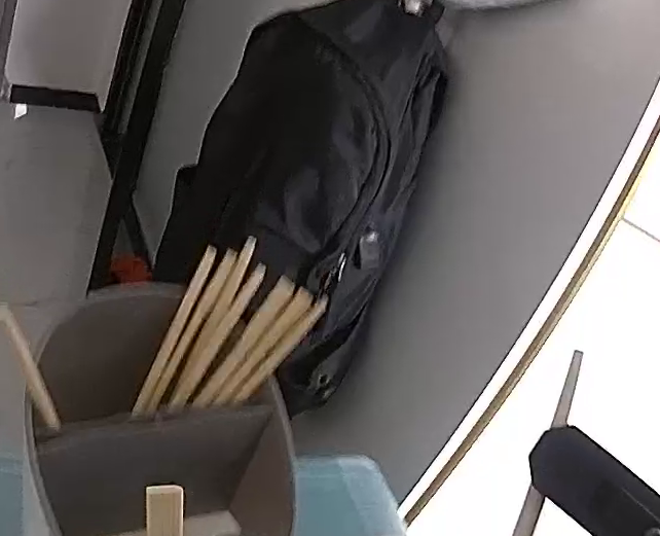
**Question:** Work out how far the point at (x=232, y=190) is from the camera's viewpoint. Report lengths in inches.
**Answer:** 22.9 in

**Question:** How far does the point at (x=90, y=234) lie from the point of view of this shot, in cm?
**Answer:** 148.8 cm

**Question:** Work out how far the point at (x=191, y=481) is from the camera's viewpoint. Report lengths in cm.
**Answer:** 25.4 cm

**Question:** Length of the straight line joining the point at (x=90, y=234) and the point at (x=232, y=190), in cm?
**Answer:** 103.2 cm

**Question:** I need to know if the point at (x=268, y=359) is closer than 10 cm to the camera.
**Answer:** no

